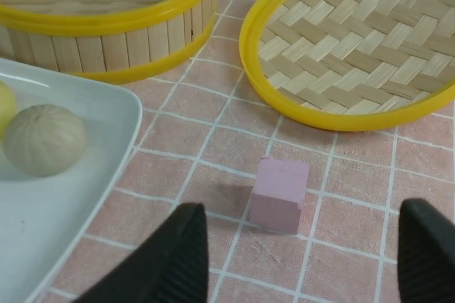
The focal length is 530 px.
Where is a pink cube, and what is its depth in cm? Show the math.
Pixel: (278, 194)
Endpoints: (271, 230), (284, 161)
Size in pixels = sqrt((284 - 271)^2 + (230 - 161)^2) = 70 px
Actual size: about 4.7 cm
Depth = focal length * actual size / size in pixels = 530 * 4.7 / 70 = 35.6 cm
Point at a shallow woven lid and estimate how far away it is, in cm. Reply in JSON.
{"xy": [368, 36], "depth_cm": 49.4}
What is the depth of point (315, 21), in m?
0.516
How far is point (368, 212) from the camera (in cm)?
37.7
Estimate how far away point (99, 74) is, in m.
0.443
